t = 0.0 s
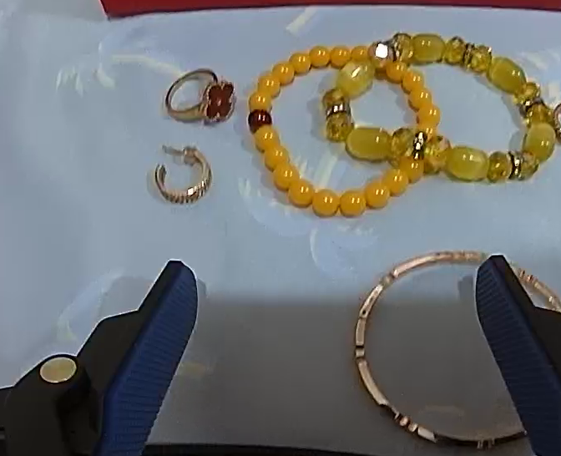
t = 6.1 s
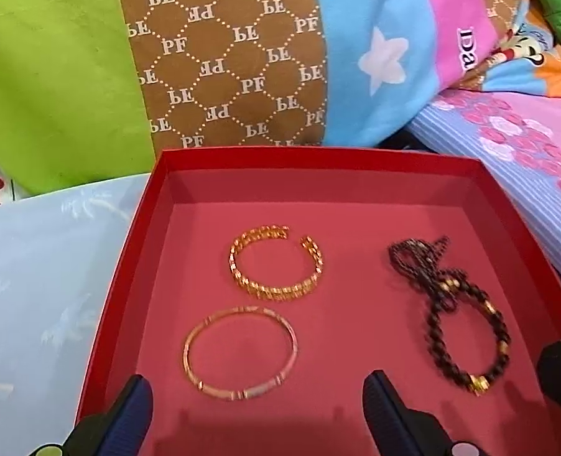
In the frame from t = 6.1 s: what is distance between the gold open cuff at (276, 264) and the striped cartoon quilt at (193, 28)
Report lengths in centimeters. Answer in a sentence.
A string stretched from the gold open cuff at (276, 264) to the striped cartoon quilt at (193, 28) would measure 17.8 cm.
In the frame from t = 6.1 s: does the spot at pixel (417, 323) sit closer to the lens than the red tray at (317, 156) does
Yes.
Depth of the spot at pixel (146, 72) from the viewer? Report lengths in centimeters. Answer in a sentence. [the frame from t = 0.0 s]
Measured from the camera, the spot at pixel (146, 72) is 17.8 cm away.
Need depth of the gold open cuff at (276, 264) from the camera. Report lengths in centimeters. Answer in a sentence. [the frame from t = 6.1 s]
The z-distance from the camera to the gold open cuff at (276, 264) is 24.5 cm.
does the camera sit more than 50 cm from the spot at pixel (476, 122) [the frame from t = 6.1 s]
No.
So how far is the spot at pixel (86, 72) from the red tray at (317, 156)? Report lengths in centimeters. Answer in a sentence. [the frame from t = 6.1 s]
The distance from the spot at pixel (86, 72) to the red tray at (317, 156) is 18.0 cm.
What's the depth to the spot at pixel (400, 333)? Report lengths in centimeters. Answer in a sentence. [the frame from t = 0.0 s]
The spot at pixel (400, 333) is at a depth of 13.4 cm.
